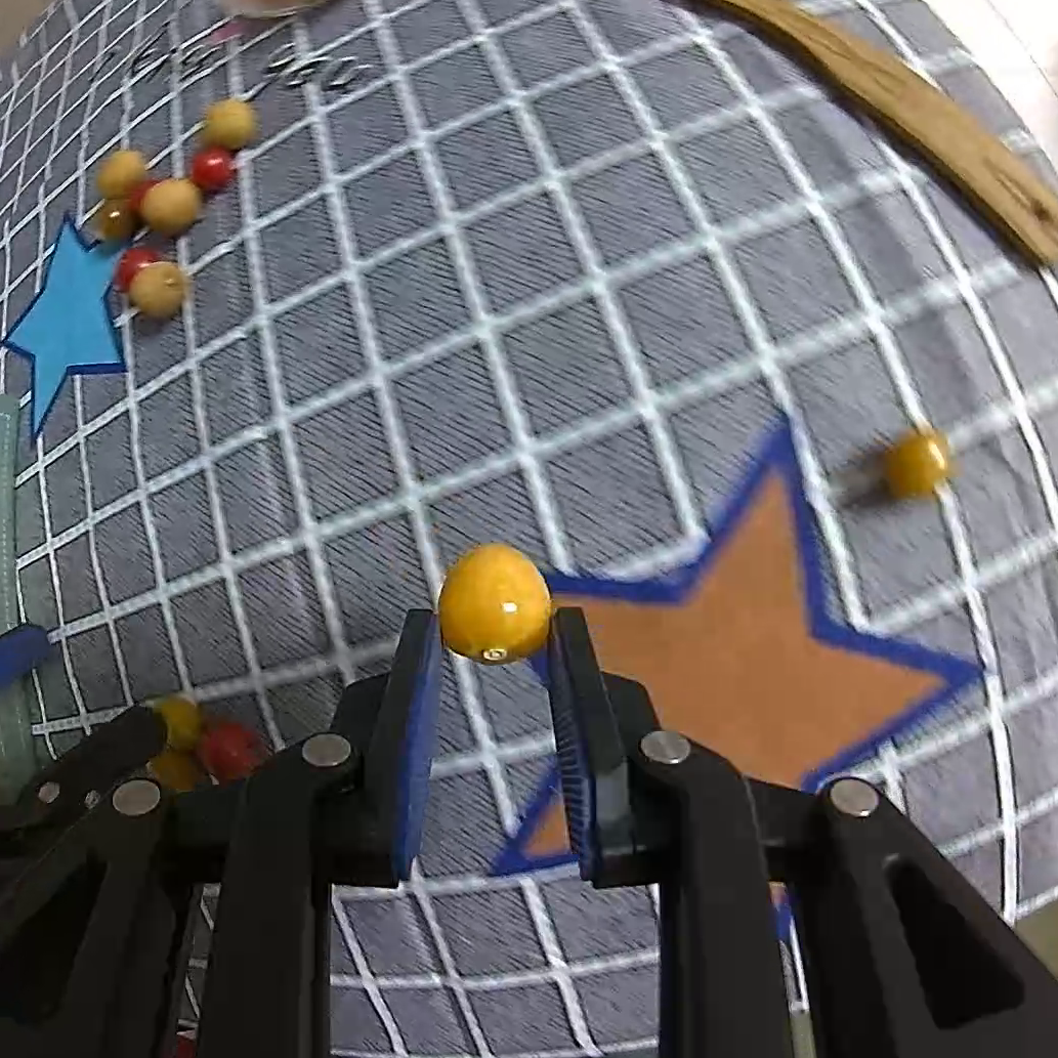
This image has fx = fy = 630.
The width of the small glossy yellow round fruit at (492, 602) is 2.2 cm.
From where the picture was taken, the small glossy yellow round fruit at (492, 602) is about 11.7 cm away.
